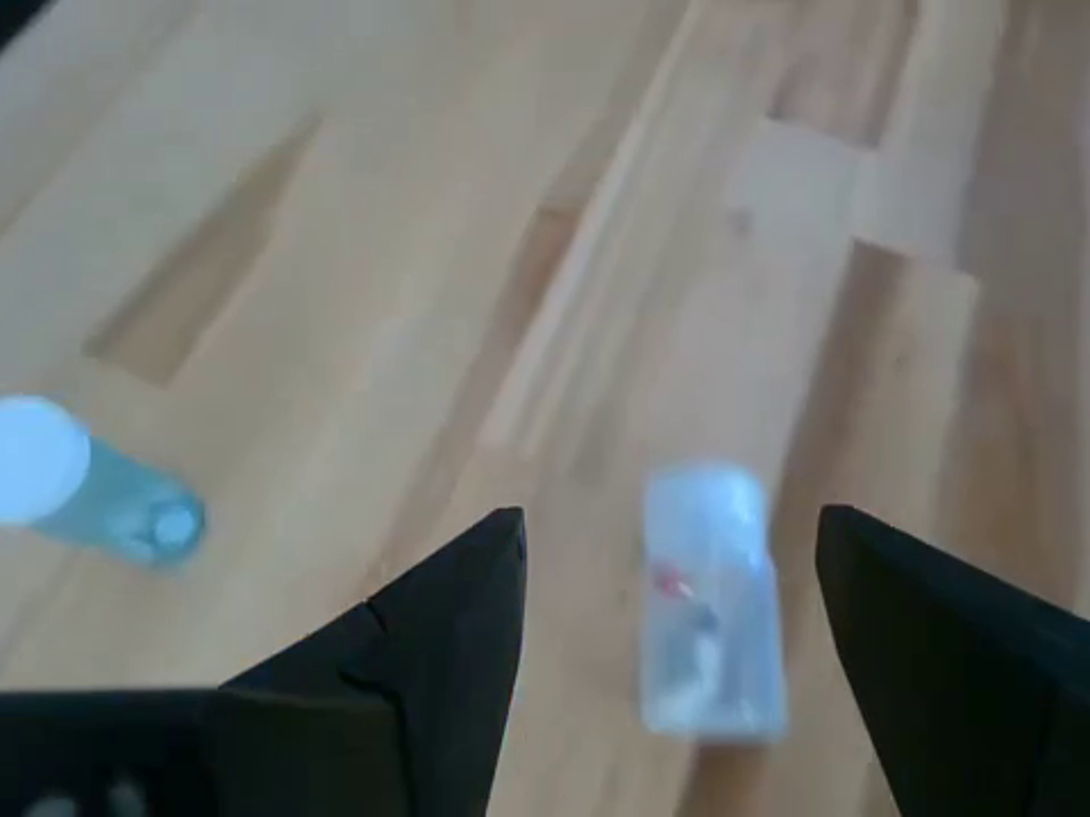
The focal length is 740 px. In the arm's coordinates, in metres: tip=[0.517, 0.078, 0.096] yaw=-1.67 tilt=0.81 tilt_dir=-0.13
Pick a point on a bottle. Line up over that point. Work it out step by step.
Bottle: pixel (714, 670)
Going straight down, the gripper lands at: (645, 634)
Error right in the picture: about 0.016 m
Error up in the picture: about -0.010 m
Picture right, in the arm's axes = (cos(yaw), sin(yaw)) = (cos(-1.67), sin(-1.67)) = (-0.099, -0.995)
Picture up, in the arm's axes = (-sin(yaw), cos(yaw)) = (0.995, -0.099)
Move = error right * picture right + error up * picture up = 0.016 * (-0.099, -0.995) + (-0.010) * (0.995, -0.099) = (-0.012, -0.015) m
Goal = tip + move = (0.517, 0.078) + (-0.012, -0.015) = (0.505, 0.063) m
Distance to move = sqrt((-0.012)^2 + (-0.015)^2) = 0.019 m
Lined up already (within 0.02 m)? 0.019 < 0.02, so yes
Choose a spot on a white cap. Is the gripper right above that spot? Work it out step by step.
White cap: pixel (12, 466)
Going straight down, the gripper lands at: (645, 634)
Error right in the picture: about -0.133 m
Error up in the picture: about 0.023 m
Picture right, in the arm's axes = (cos(yaw), sin(yaw)) = (cos(-1.67), sin(-1.67)) = (-0.099, -0.995)
Picture up, in the arm's axes = (-sin(yaw), cos(yaw)) = (0.995, -0.099)
Move = error right * picture right + error up * picture up = -0.133 * (-0.099, -0.995) + 0.023 * (0.995, -0.099) = (0.036, 0.130) m
Goal = tip + move = (0.517, 0.078) + (0.036, 0.130) = (0.553, 0.208) m
Distance to move = sqrt(0.036^2 + 0.130^2) = 0.135 m
Lined up (within 0.02 m)? 0.135 >= 0.02, so no
